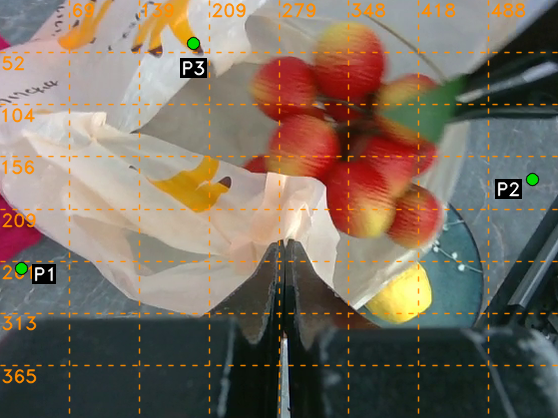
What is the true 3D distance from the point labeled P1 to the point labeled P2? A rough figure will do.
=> 27 inches
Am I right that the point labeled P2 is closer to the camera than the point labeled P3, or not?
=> nope
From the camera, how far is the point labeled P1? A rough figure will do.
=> 14 inches
